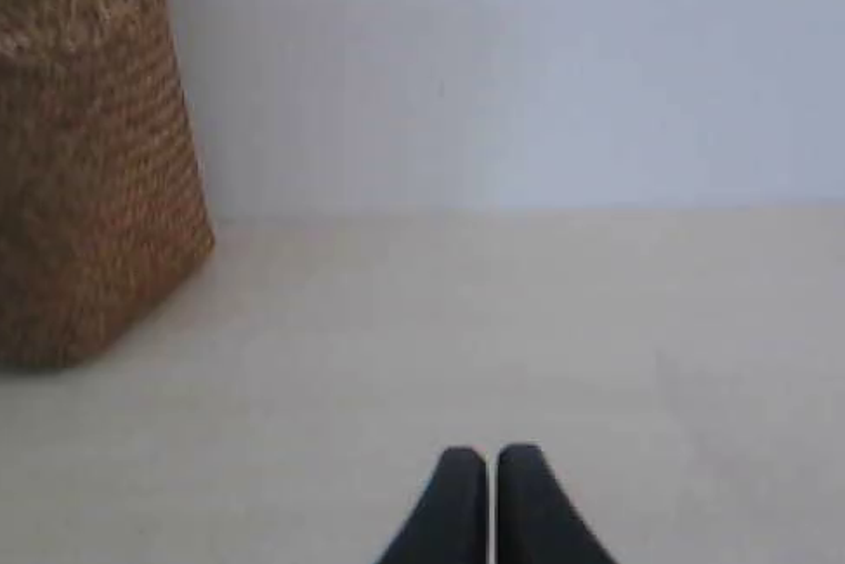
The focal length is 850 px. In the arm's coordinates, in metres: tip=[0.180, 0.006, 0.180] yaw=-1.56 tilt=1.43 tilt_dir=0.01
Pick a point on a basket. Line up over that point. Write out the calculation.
Basket: pixel (56, 141)
Spot straight below the gripper: below the picture
Offset right in the picture ≈ -0.230 m
Offset up in the picture ≈ 0.351 m
Picture right, in the arm's axes = (cos(yaw), sin(yaw)) = (cos(-1.56), sin(-1.56)) = (0.011, -1.000)
Picture up, in the arm's axes = (-sin(yaw), cos(yaw)) = (1.000, 0.011)
Move = offset right * picture right + offset up * picture up = -0.230 * (0.011, -1.000) + 0.351 * (1.000, 0.011) = (0.348, 0.234) m
Goal = tip + move = (0.180, 0.006) + (0.348, 0.234) = (0.528, 0.240) m
Distance to move = sqrt(0.348^2 + 0.234^2) = 0.419 m
Lined up to begin with (within 0.02 m)? 0.419 >= 0.02, so no
